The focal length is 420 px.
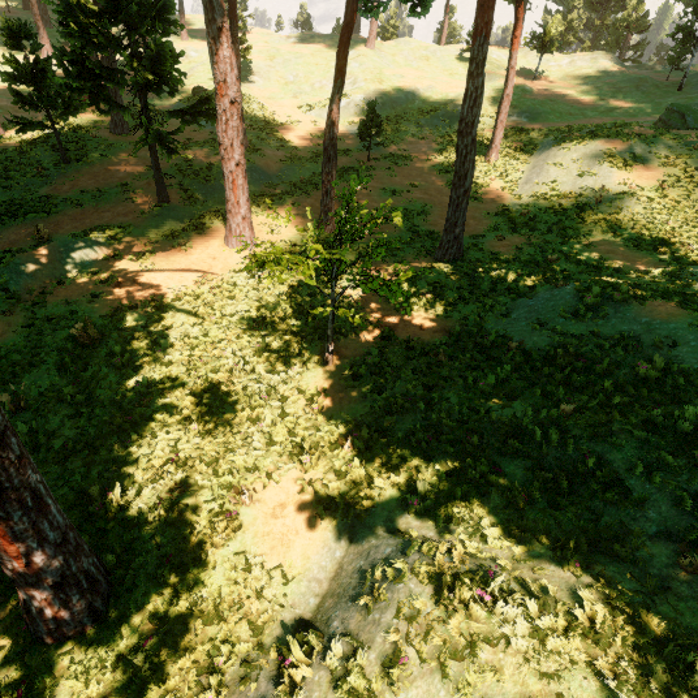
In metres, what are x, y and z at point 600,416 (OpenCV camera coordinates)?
(4.91, 1.28, 8.28)

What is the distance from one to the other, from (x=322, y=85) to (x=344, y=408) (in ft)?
120

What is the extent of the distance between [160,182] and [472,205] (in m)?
15.7

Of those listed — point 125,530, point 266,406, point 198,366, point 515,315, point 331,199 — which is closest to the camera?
point 125,530

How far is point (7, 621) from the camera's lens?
7.22m

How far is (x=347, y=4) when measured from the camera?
14.1 meters

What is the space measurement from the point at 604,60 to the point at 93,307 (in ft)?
183

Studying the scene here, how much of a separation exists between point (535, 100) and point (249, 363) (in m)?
35.7

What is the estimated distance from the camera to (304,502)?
907cm

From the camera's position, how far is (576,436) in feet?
27.0

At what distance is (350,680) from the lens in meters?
5.63

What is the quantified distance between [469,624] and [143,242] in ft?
57.0

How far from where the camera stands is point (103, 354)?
12334 mm

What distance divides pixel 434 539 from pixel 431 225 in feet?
52.6

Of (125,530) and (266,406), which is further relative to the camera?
(266,406)

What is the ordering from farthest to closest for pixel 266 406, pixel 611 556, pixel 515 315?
pixel 515 315
pixel 266 406
pixel 611 556

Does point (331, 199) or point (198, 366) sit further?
point (331, 199)

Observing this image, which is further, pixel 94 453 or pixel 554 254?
pixel 554 254

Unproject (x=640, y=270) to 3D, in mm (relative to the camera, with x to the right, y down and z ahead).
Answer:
(10424, -2870, 14931)

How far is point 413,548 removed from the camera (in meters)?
6.78

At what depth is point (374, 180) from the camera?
24.5 meters

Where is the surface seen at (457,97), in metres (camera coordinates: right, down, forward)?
(9.19, -21.41, 34.20)

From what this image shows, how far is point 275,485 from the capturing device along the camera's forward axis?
9.38 meters
